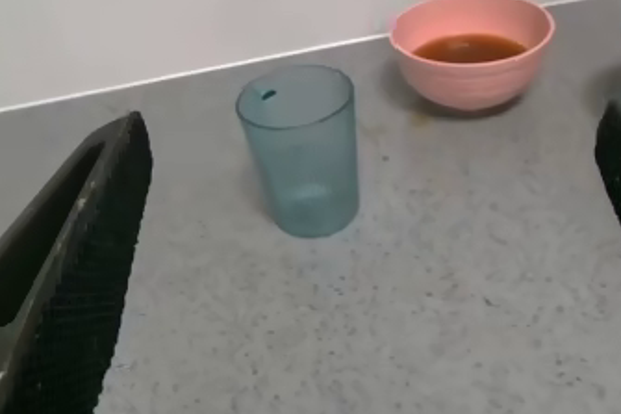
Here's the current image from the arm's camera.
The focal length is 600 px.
If the image is rotated 180 degrees, which side of the cup does the liquid end up on: left or right?
left
If this photo were mirrored by mistake, on which side of the liquid would the cup appear, right or left?
right
Is the pale pink round bowl at (468, 88) most distant from the right or left edge of the photo?
left
Of the two sideways gaps around the pale pink round bowl at (468, 88), is the gap to the left border the larger one?
yes
